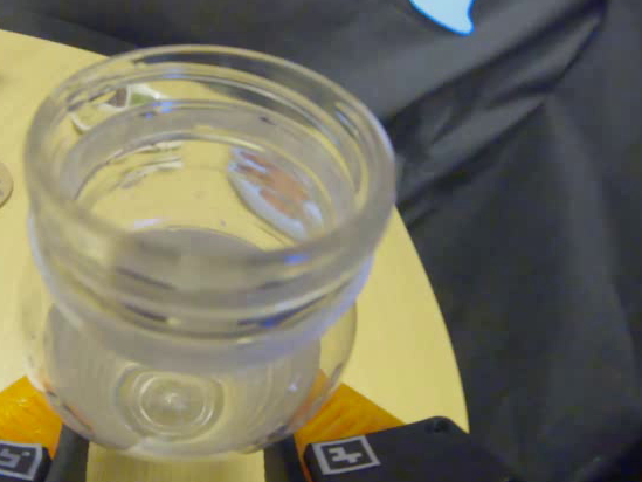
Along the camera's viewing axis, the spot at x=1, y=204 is 22.0 centimetres out.
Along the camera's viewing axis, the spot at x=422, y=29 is 66.6 centimetres out.
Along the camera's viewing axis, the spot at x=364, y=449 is 7.9 centimetres out.
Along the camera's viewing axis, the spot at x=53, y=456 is 6.1 centimetres out.
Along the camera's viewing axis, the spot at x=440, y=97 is 78.4 centimetres out.
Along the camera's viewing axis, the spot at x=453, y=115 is 83.0 centimetres out.
